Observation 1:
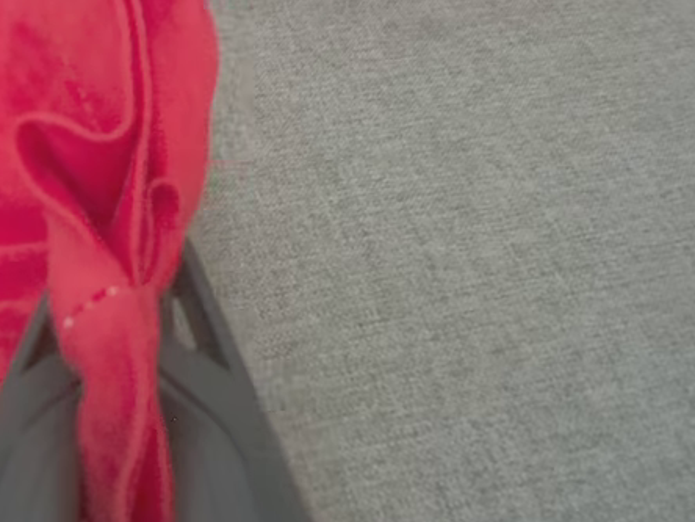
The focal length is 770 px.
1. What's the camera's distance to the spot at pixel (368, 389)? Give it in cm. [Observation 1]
15.2
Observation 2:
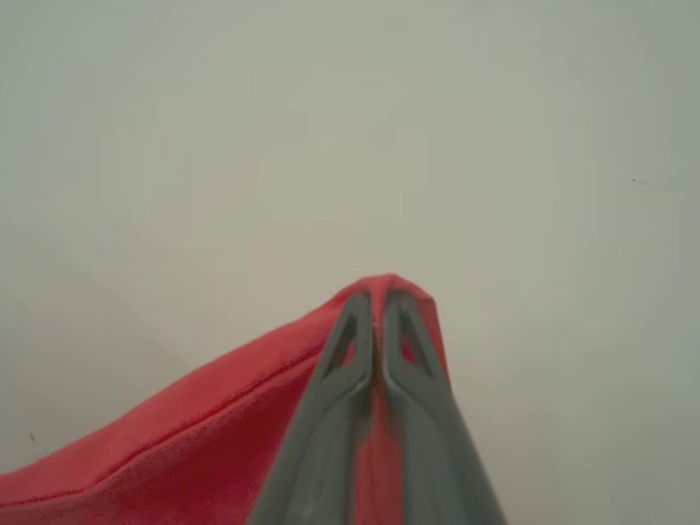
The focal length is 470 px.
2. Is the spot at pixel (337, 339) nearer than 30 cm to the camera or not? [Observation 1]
Yes.
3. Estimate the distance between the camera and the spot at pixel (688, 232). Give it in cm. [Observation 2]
26.0
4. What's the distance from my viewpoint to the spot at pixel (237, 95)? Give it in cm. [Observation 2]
35.3
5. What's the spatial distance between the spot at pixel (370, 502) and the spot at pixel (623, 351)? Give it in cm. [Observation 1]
5.8
